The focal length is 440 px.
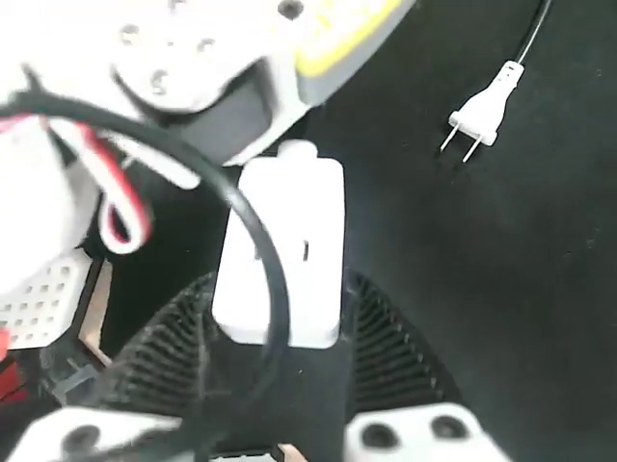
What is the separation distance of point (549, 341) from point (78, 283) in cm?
27.3

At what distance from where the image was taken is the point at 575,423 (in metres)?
0.27

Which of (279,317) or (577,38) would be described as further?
(577,38)

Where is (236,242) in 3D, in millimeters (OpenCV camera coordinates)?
(-19, 5, 124)

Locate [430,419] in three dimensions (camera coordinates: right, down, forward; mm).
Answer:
(22, 34, 77)

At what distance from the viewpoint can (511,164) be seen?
23.1cm

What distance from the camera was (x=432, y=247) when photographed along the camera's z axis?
0.24m

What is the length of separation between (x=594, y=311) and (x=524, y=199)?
81 mm

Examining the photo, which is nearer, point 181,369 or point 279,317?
point 181,369

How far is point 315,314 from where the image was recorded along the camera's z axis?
0.380 feet

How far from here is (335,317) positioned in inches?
4.54

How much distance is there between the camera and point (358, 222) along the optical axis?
24.2 cm

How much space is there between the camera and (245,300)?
116 millimetres

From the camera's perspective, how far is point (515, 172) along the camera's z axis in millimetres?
232

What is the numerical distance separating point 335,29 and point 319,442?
10.22 inches

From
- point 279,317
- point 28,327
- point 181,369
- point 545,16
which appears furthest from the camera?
point 28,327

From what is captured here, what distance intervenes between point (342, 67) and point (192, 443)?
84 millimetres
